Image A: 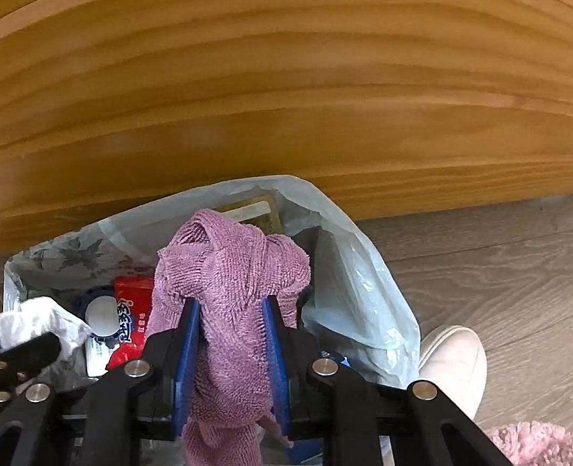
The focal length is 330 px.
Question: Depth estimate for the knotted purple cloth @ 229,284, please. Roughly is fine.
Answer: Relative to the camera, the knotted purple cloth @ 229,284 sits at a depth of 12 cm.

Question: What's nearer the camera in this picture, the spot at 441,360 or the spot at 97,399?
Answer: Checking the spot at 441,360 against the spot at 97,399, the one with less depth is the spot at 97,399.

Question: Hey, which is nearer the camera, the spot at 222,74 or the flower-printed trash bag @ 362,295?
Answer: Between the spot at 222,74 and the flower-printed trash bag @ 362,295, the one closer to the camera is the spot at 222,74.

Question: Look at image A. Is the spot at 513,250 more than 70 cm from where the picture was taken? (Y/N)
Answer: N.

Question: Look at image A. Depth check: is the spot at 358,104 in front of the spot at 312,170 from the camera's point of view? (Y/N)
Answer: Y.

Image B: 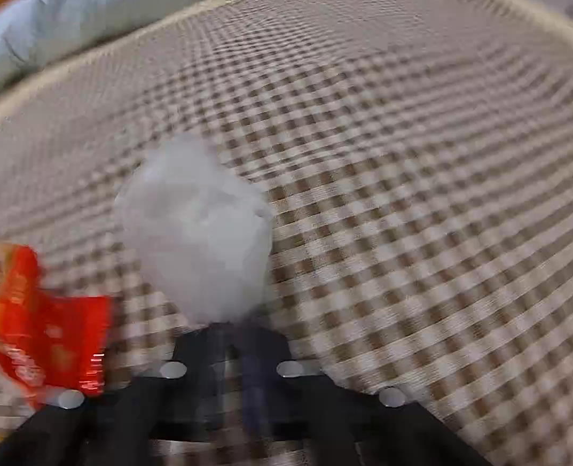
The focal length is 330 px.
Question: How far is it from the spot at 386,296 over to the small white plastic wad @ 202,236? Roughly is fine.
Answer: Between the spot at 386,296 and the small white plastic wad @ 202,236, the distance is 7 cm.

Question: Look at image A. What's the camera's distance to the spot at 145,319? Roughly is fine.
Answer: Along the camera's viewing axis, the spot at 145,319 is 26 cm out.

